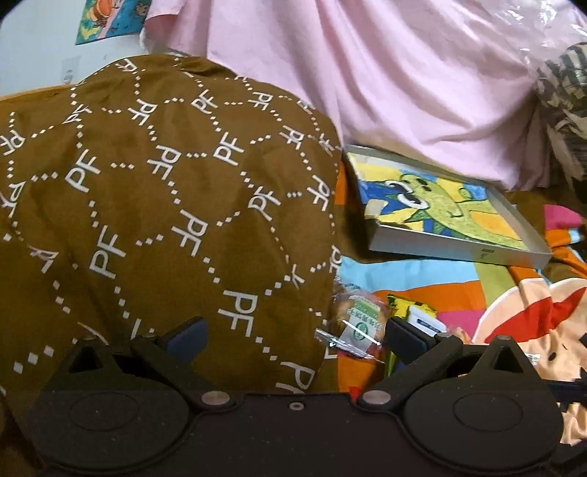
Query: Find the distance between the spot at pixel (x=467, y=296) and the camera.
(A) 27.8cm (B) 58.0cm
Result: A
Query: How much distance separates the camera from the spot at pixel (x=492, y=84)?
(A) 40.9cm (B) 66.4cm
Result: A
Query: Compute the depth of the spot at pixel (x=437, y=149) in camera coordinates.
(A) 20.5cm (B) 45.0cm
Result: B
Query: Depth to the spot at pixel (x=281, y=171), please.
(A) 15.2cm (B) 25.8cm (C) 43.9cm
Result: B
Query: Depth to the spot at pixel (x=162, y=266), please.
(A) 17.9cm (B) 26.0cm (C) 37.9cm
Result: A
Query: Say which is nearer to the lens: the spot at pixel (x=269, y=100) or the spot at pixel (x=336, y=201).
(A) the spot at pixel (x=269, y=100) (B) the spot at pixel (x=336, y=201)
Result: A
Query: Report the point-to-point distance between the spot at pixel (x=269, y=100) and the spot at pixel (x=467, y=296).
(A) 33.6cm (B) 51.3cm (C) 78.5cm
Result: A
